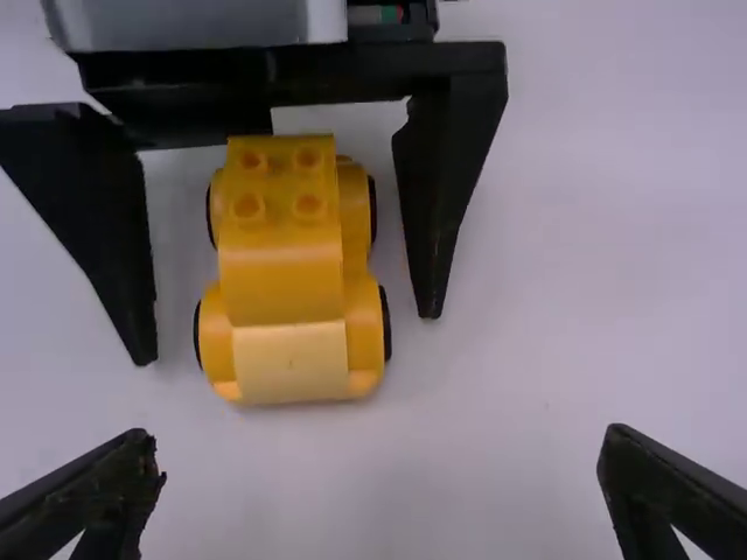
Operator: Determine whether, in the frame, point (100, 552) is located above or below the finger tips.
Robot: below
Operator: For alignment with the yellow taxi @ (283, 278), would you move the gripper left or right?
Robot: left
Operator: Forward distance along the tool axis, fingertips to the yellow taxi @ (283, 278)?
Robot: approximately 4.2 centimeters
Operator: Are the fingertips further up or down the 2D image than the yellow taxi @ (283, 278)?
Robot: down
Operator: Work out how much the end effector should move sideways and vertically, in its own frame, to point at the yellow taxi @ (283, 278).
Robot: 2.6 centimeters left, 2.1 centimeters up
